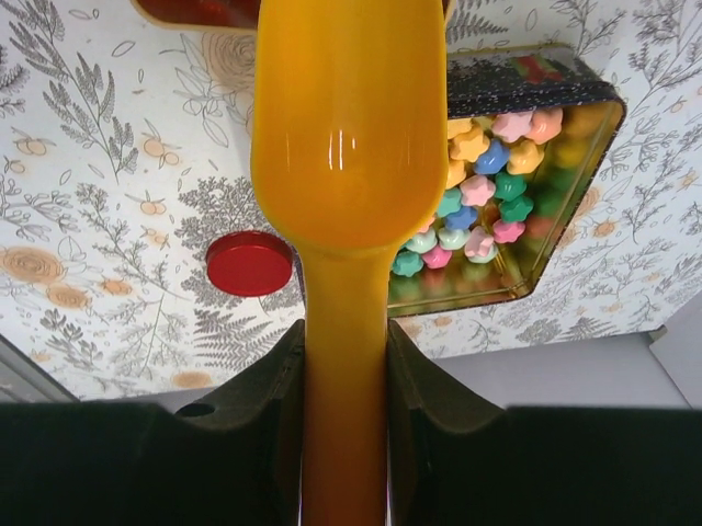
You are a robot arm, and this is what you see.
Pixel (136, 44) sits 19.9 cm from the camera.
Pixel (428, 317) sits 43.9 cm from the camera.
Pixel (230, 362) sits 45.0 cm from the camera.
Pixel (434, 199) sits 10.1 cm from the camera.
Pixel (287, 470) sits 8.2 cm from the camera.
Pixel (91, 65) sits 20.3 cm from the camera.
Straight-line distance, pixel (428, 317) to pixel (523, 186): 18.7 cm.
As far as I can tell, pixel (523, 186) is 28.8 cm from the camera.
